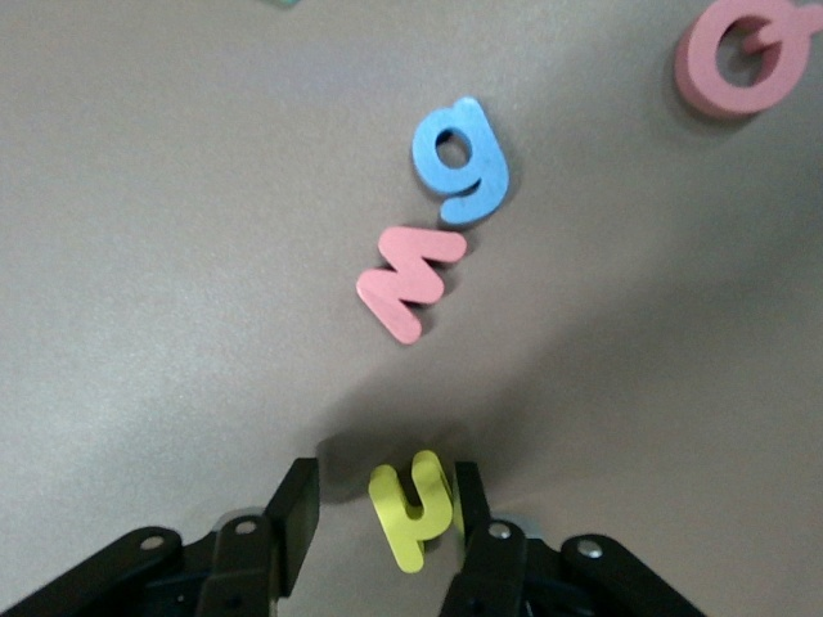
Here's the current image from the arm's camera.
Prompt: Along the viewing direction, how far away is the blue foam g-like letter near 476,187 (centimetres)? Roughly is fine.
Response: About 15cm.

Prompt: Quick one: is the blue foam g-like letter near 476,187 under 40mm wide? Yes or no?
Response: Yes.

